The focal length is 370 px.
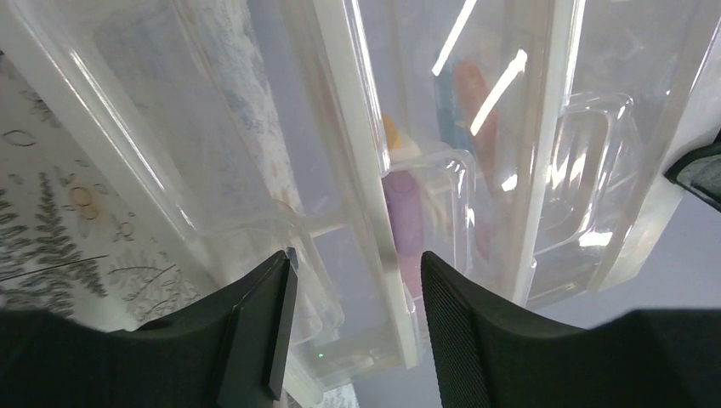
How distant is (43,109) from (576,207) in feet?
0.768

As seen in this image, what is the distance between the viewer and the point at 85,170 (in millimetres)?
145

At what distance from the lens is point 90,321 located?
0.422 feet

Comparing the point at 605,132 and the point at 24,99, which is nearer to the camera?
the point at 24,99

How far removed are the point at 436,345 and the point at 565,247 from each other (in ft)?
0.424

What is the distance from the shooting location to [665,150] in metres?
0.157

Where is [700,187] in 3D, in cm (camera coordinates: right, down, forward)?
(15.9, -1.0, 17.0)

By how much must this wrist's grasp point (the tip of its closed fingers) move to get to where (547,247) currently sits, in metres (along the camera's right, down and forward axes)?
(0.104, 0.003, 0.052)

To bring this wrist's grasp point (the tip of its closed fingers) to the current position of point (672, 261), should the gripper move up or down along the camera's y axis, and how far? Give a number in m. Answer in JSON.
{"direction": "down", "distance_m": 0.062}

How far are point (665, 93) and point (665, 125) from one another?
14 millimetres

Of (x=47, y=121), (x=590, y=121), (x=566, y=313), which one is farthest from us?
(x=566, y=313)

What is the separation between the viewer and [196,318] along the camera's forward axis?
76 millimetres

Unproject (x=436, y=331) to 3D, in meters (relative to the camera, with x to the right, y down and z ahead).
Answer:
(0.023, 0.039, 0.115)

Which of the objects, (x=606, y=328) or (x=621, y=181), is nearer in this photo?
(x=606, y=328)

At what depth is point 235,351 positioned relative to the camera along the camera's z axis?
75 millimetres

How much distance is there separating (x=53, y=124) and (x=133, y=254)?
0.058 m

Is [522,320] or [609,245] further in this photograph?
[609,245]

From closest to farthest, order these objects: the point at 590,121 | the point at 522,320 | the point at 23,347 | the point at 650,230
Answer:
the point at 23,347 → the point at 522,320 → the point at 590,121 → the point at 650,230

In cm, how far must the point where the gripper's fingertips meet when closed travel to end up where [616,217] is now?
14.5

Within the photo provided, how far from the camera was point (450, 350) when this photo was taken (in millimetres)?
97

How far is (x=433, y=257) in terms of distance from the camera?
12.9 centimetres

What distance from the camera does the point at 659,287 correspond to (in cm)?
54.9

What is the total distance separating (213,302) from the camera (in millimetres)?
89

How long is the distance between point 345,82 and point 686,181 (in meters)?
0.169

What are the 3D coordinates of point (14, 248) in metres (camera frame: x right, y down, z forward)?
(-0.106, 0.012, 0.110)

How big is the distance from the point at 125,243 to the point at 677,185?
25.5 centimetres

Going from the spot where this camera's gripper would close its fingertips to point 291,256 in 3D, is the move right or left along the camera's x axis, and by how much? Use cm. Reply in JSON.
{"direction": "left", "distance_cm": 2.5}
